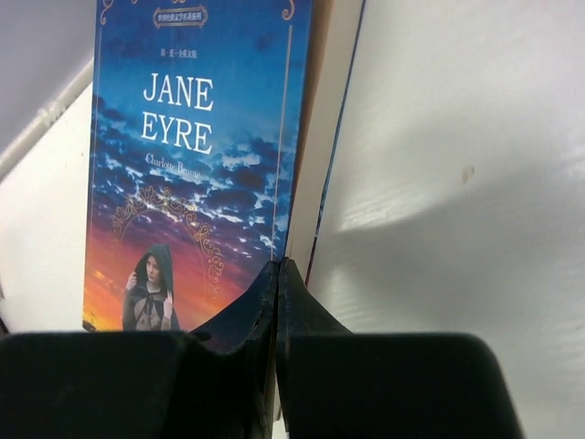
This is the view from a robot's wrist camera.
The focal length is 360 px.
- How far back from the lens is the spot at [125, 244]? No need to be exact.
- 8 in or so.
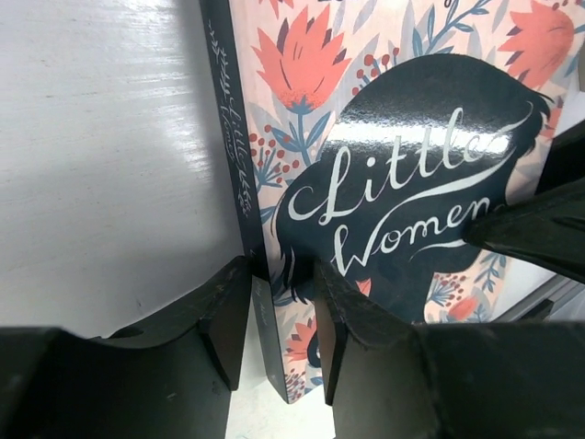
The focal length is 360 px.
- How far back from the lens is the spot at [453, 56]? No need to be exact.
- 5 in or so.
